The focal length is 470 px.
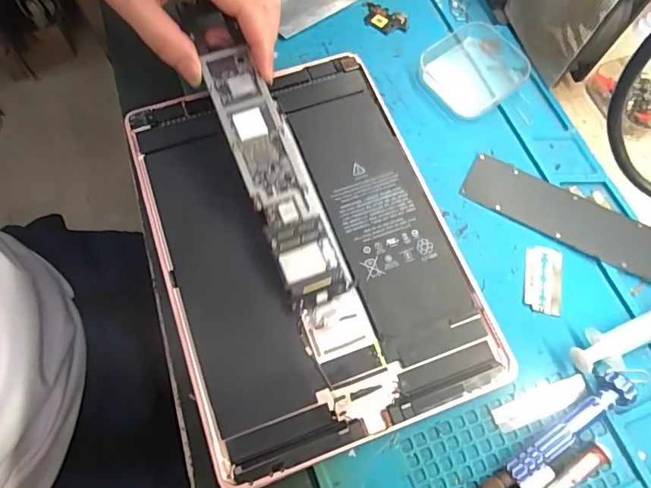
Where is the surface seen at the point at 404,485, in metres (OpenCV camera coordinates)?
(0.042, 0.128, 0.248)

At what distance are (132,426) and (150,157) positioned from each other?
29.1 cm

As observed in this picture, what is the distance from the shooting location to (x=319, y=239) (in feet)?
0.927

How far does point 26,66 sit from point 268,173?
127.6 centimetres

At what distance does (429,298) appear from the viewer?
0.928 feet

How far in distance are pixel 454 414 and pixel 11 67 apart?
4.660 feet

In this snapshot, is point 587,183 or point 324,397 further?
point 587,183

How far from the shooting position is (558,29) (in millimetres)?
330

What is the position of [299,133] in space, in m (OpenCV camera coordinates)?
(-0.018, -0.077, 0.324)

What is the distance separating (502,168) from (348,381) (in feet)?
0.575

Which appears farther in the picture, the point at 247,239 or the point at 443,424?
the point at 247,239

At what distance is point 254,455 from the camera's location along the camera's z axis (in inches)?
9.75

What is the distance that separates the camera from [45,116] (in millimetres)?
1231

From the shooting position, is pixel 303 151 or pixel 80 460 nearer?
pixel 303 151

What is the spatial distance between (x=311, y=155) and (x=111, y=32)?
0.194 m

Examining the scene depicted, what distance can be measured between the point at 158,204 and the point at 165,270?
0.047 meters

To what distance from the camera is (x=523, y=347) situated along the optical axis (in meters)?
0.275

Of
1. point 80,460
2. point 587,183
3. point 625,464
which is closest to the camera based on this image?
point 625,464

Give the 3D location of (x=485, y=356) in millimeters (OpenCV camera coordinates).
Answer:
(93, 65, 271)

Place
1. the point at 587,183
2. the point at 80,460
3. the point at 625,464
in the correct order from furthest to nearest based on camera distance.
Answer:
the point at 80,460, the point at 587,183, the point at 625,464

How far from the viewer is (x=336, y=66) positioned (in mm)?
343

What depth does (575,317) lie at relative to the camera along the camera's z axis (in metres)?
0.283

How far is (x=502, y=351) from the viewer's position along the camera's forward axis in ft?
0.890
